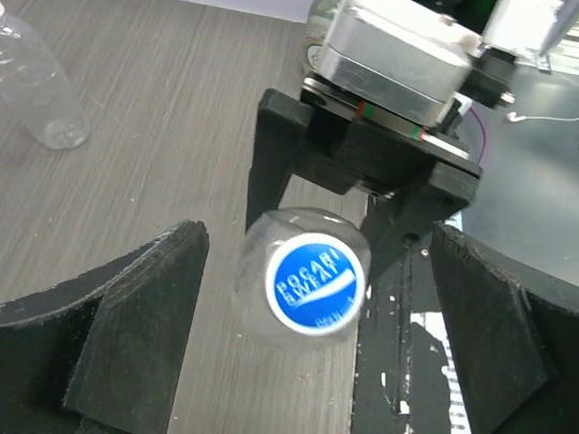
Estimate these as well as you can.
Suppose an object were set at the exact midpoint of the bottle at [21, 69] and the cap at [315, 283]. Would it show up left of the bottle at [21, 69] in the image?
No.
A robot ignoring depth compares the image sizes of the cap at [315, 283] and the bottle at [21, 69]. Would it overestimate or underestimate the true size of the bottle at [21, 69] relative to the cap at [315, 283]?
Underestimate.
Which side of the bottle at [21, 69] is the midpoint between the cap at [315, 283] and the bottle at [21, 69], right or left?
Right.
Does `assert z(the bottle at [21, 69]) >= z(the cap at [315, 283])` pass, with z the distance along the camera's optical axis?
Yes.
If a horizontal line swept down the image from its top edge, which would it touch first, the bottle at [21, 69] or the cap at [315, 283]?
The bottle.
